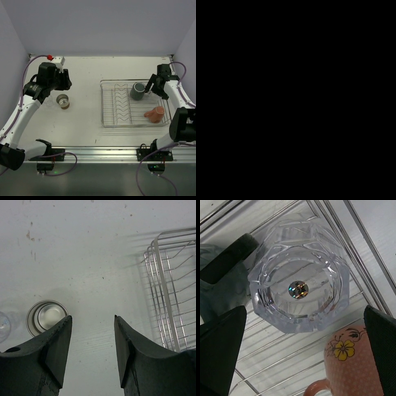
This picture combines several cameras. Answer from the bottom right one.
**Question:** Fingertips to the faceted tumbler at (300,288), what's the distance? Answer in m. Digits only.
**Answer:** 0.023

